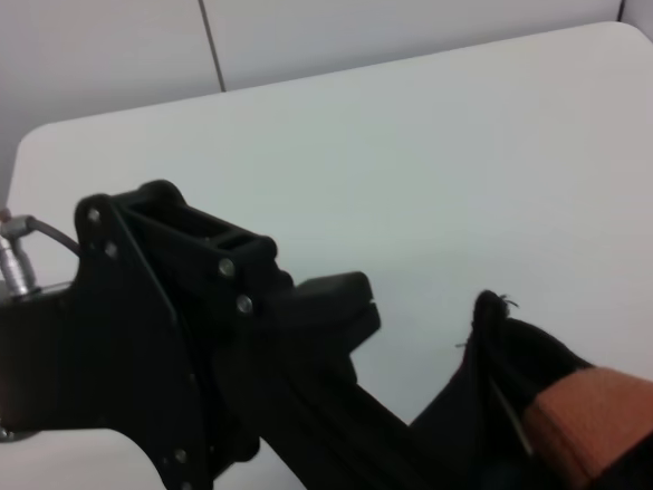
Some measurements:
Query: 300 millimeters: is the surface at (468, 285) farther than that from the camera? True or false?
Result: True.
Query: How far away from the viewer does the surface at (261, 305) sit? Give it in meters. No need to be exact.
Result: It's about 0.16 meters away.
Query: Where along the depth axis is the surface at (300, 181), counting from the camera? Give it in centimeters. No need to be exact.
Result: Estimated at 55 centimeters.
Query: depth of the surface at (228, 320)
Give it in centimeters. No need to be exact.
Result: Close to 16 centimeters.
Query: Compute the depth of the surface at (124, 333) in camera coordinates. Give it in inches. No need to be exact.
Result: I'd say 7 inches.
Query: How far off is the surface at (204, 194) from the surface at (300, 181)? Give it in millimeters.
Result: They're about 78 millimeters apart.
